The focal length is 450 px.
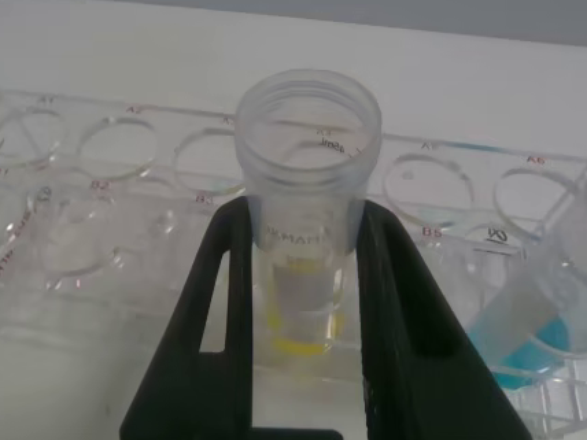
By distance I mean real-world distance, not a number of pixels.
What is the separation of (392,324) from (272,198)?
4.2 centimetres

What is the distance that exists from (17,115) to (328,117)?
240 millimetres

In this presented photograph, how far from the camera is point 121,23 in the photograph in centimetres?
32.8

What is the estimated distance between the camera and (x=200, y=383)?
0.245 ft

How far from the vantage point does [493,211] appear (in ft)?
0.804

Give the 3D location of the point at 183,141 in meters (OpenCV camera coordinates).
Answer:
(-0.066, -0.046, 0.263)

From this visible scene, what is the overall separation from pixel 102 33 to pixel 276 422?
29.3 cm

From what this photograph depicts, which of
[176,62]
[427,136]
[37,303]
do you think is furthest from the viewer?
[176,62]

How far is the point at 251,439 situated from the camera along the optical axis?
65mm

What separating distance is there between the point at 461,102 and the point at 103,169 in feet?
0.737

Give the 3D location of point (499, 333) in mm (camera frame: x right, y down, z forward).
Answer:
(77, 43, 171)

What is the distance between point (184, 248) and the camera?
8.64 inches

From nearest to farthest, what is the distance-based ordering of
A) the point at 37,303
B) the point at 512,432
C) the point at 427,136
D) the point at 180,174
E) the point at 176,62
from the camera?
the point at 512,432 → the point at 37,303 → the point at 180,174 → the point at 427,136 → the point at 176,62

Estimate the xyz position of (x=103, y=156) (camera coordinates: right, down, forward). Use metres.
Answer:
(-0.111, -0.037, 0.254)

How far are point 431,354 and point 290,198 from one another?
0.047 m

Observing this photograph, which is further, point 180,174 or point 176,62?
point 176,62

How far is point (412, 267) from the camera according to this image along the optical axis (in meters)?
0.099

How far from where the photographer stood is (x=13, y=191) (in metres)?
0.236

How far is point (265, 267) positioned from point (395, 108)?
7.52 inches

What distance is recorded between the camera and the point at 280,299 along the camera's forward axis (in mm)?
137

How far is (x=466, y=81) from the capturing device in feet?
0.999

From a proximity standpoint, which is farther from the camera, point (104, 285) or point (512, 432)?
point (104, 285)
